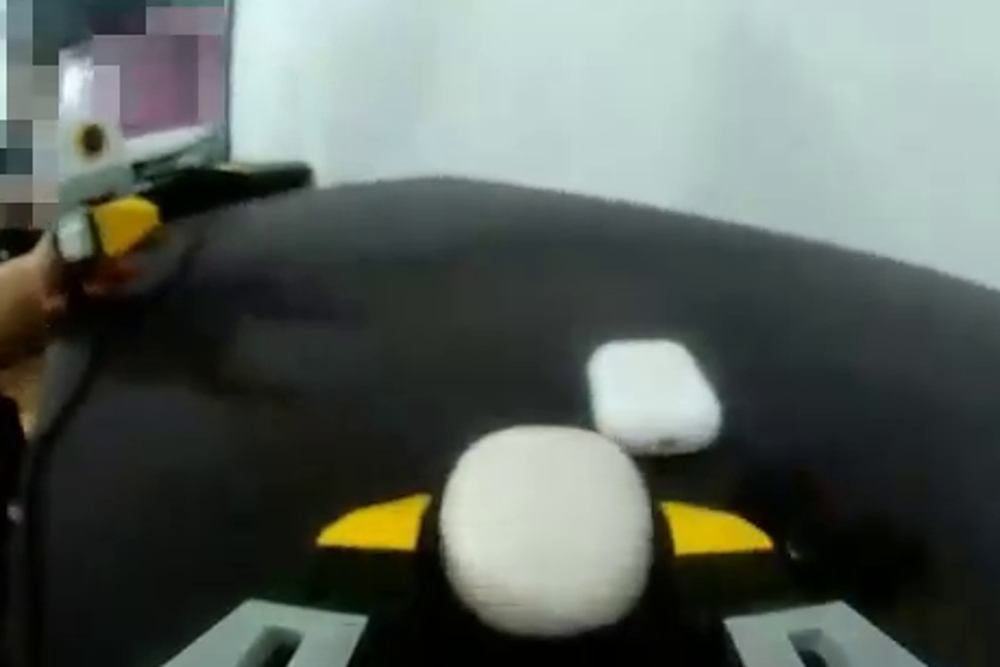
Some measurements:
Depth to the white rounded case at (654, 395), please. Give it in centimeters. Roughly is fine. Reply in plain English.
The distance between the lens and the white rounded case at (654, 395) is 15cm.
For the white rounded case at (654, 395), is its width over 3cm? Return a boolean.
true
